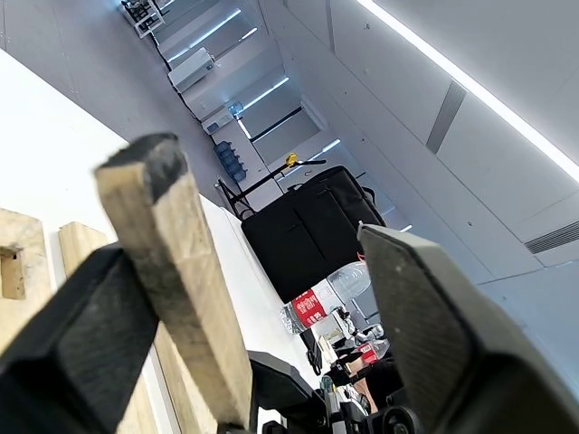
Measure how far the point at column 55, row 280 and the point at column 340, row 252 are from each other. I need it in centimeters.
Approximately 72.3 cm

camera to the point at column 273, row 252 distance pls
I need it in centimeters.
Approximately 85.9 cm

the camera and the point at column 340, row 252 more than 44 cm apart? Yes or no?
Yes

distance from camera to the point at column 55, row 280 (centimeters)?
Approximately 19.7 cm

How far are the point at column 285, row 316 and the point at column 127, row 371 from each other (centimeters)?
Approximately 66.3 cm

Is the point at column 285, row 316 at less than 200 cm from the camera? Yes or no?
Yes

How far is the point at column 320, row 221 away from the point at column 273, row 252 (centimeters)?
Approximately 18.2 cm

